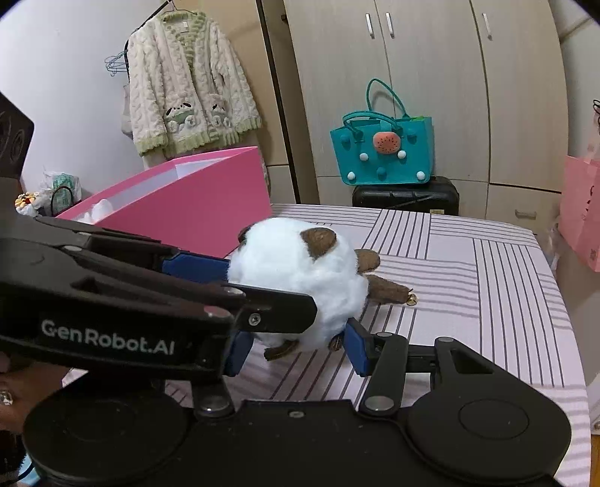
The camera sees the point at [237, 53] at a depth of 103.4 centimeters.
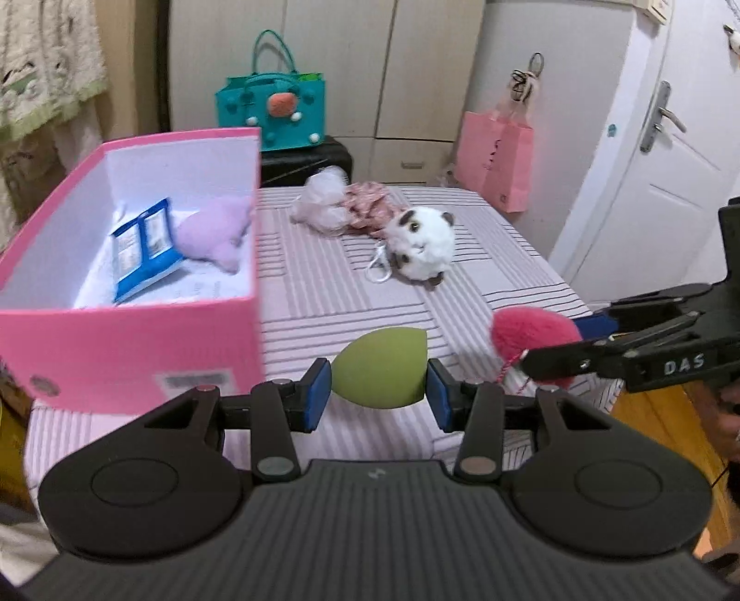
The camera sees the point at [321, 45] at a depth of 87.5 centimeters.
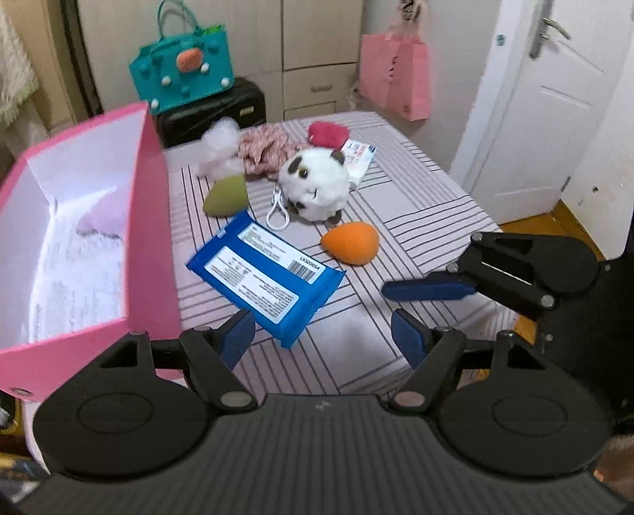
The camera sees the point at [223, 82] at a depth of 77.3 centimeters.
